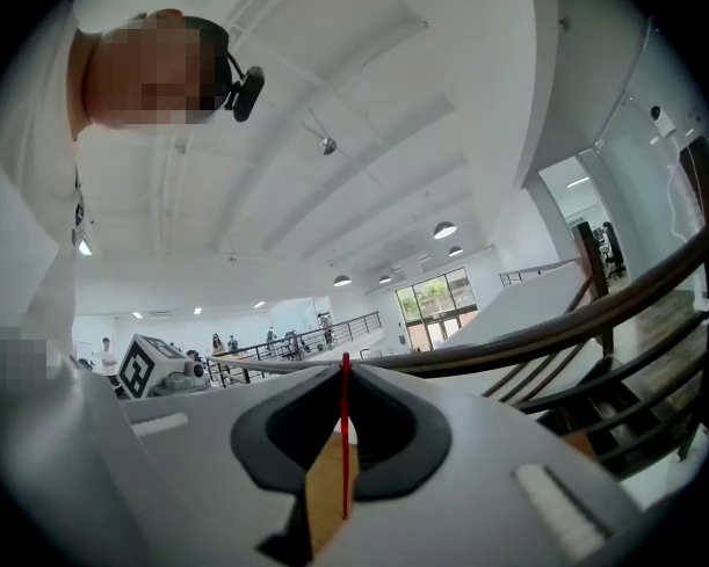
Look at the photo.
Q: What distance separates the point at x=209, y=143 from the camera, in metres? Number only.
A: 1.53
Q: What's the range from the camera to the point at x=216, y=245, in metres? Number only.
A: 3.73
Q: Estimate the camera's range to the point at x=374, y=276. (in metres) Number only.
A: 7.19
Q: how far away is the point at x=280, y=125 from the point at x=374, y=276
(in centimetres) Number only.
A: 601
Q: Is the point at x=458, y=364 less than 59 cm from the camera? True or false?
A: True
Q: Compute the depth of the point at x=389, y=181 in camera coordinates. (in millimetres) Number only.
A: 3615
